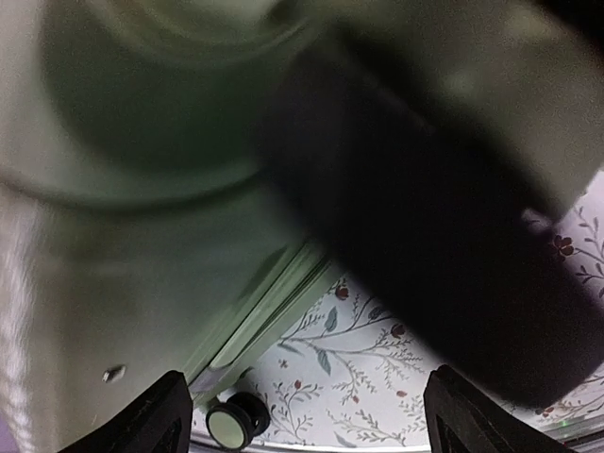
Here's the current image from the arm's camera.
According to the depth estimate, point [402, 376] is 237 millimetres from the camera.
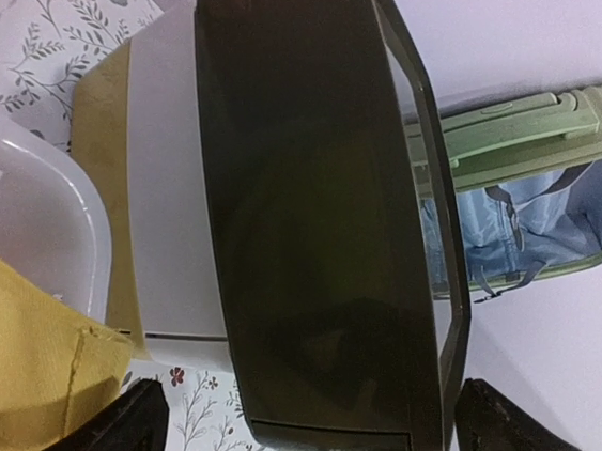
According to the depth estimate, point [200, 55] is 131 millimetres from the camera.
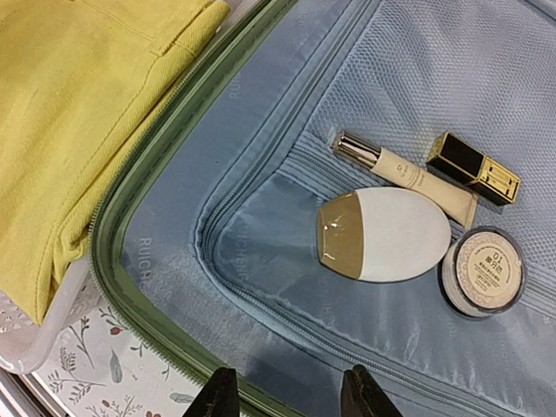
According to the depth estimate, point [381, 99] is 234 millimetres from the camera.
